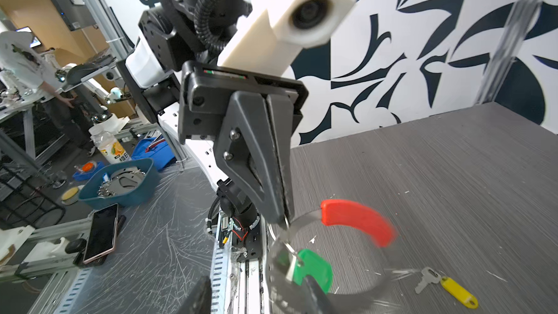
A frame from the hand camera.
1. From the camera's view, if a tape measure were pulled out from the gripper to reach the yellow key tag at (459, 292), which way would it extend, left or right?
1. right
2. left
1
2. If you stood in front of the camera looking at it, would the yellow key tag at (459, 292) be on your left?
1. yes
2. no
1
